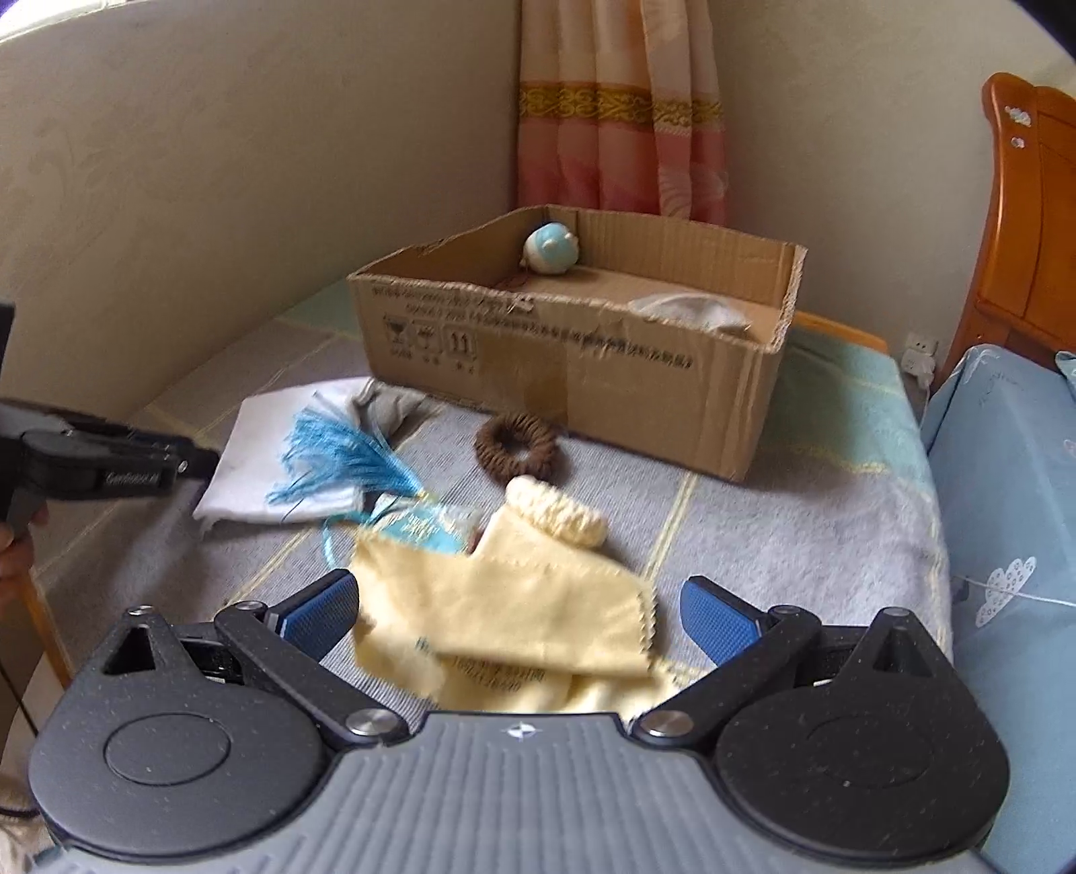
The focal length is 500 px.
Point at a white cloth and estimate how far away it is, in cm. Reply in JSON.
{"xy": [693, 310], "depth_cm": 32.5}
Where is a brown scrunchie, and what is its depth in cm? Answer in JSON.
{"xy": [518, 448], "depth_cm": 27.2}
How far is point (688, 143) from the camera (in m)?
0.673
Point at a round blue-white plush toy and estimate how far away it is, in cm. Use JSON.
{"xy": [551, 247], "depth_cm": 41.1}
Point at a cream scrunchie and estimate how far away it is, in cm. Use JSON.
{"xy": [558, 515], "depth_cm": 19.7}
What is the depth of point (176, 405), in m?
0.338
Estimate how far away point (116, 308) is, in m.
0.306
